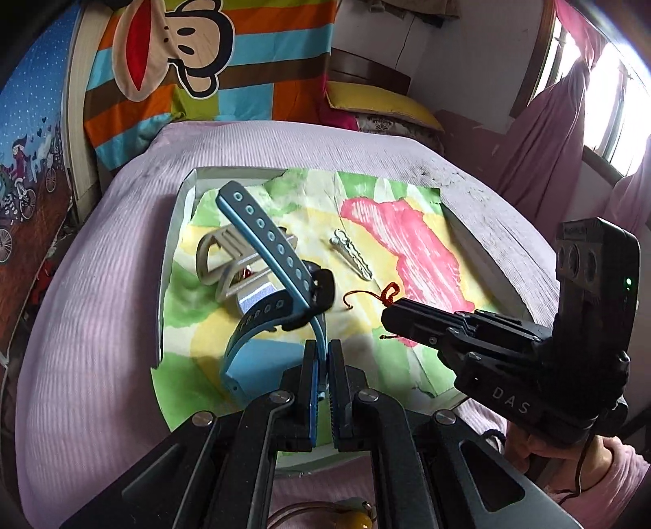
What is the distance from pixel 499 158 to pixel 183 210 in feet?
4.308

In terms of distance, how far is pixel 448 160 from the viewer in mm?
1208

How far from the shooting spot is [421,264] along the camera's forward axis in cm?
26.4

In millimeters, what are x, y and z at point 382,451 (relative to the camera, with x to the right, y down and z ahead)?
(15, 42, 52)

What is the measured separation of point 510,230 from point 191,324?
52.6 centimetres

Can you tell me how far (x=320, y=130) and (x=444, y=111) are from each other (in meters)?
1.301

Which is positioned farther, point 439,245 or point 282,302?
point 439,245

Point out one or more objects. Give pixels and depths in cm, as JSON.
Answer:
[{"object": "tray", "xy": [179, 211], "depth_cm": 16.6}, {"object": "blue watch", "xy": [260, 244], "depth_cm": 7.5}]

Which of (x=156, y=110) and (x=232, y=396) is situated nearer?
(x=232, y=396)

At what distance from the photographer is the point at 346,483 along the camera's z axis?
4.21 inches

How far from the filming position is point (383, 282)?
0.221m

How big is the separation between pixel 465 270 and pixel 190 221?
31.7cm

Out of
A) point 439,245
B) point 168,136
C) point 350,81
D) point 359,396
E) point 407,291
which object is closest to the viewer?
point 359,396

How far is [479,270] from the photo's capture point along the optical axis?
0.292 meters

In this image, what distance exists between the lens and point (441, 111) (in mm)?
1164

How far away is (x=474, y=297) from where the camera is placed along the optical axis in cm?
25.9

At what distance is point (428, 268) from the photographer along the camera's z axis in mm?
263

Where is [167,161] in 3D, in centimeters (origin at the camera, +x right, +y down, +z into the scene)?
(-22.3, -17.6, 27.8)
